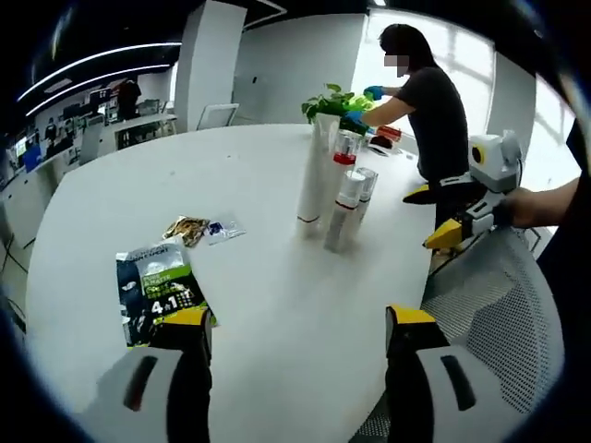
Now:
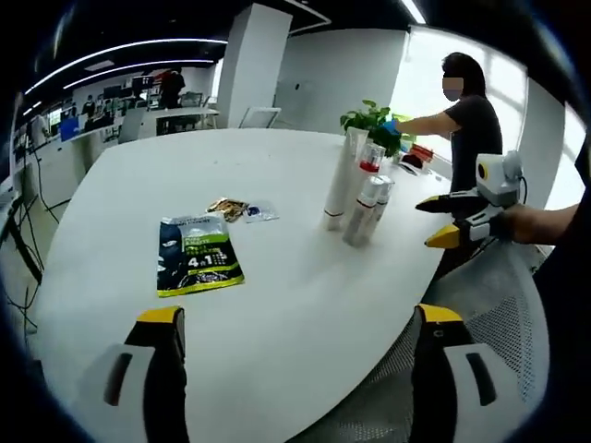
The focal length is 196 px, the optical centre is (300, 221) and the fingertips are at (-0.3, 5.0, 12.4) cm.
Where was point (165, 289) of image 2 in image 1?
[136, 343]
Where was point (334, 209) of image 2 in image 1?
[309, 213]
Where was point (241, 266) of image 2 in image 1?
[210, 305]
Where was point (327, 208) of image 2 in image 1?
[300, 213]
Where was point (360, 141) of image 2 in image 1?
[332, 130]
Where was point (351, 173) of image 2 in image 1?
[324, 168]
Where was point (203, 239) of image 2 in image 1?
[163, 275]
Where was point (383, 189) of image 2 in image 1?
[365, 185]
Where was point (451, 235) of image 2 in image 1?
[453, 233]
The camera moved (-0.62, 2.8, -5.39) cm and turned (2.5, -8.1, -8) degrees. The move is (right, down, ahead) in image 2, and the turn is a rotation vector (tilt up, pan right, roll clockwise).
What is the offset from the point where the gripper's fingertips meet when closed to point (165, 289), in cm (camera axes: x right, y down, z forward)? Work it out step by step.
Same point in image 1: (136, 343)
Lens distortion: too large to triangulate
Depth by eye ≈ 19.0 cm
Right of the camera ≈ -16.7 cm
Down from the camera ≈ 8.5 cm
From the fingertips = (right, down, depth) − fingertips = (-16.7, 8.5, 19.0) − (-0.3, 5.0, 12.4) = (-16.4, 3.5, 6.6) cm
Would closing now pinch that exact spot? no
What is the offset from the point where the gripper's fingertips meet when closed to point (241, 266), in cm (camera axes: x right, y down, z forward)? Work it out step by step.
Same point in image 1: (210, 305)
Lens distortion: too large to triangulate
Depth by eye ≈ 25.5 cm
Right of the camera ≈ -8.0 cm
Down from the camera ≈ 6.2 cm
From the fingertips = (right, down, depth) − fingertips = (-8.0, 6.2, 25.5) − (-0.3, 5.0, 12.4) = (-7.7, 1.2, 13.1) cm
Would closing now pinch that exact spot? no
